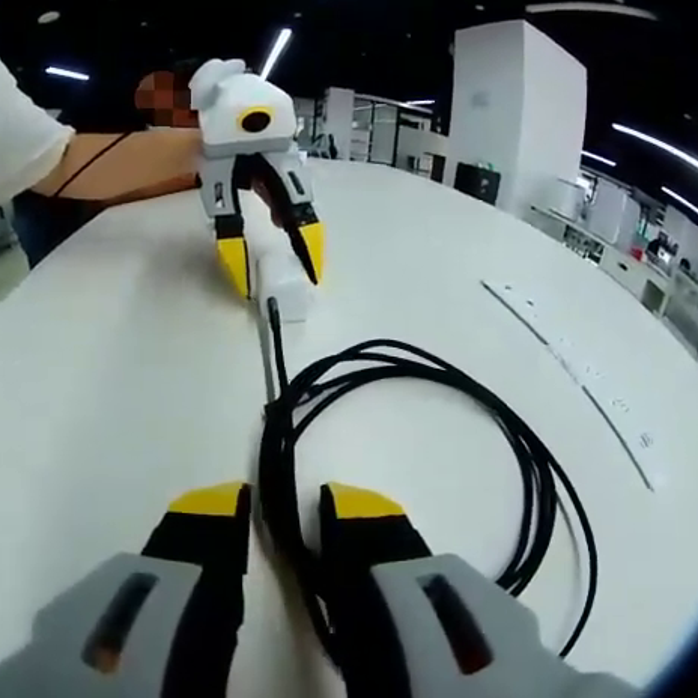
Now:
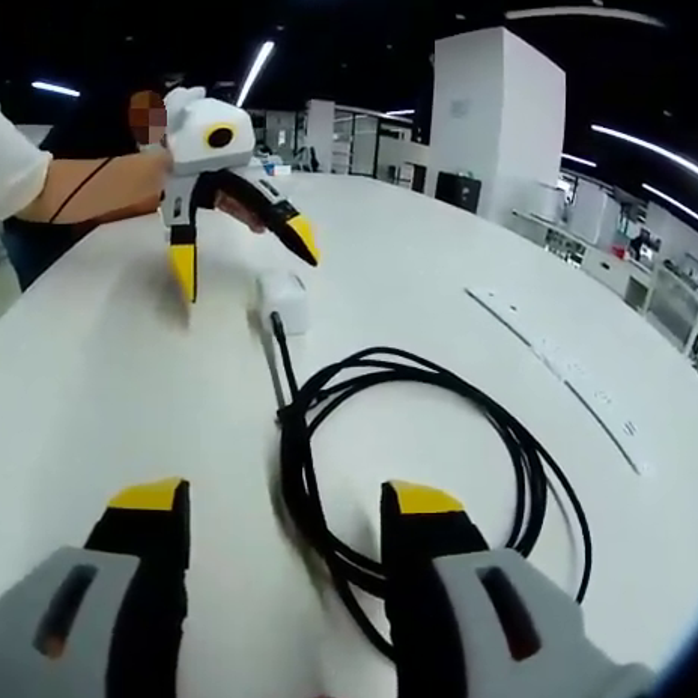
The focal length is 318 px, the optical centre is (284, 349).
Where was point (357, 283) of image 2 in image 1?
[366, 270]
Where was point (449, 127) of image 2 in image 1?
[468, 118]
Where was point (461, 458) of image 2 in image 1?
[464, 466]
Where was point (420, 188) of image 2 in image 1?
[439, 178]
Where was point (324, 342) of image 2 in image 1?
[331, 331]
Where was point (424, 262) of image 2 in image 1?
[439, 251]
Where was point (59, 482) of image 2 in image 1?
[39, 469]
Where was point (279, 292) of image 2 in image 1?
[279, 277]
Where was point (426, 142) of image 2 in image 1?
[446, 132]
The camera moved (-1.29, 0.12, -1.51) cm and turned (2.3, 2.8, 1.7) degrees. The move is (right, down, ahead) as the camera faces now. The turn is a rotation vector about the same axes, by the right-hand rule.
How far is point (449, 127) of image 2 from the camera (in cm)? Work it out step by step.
In image 1: (468, 118)
Lens distortion: too large to triangulate
Depth by eye ≈ 225.0 cm
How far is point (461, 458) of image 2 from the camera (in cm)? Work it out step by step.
In image 1: (464, 466)
Lens distortion: too large to triangulate
Depth by eye ≈ 15.2 cm
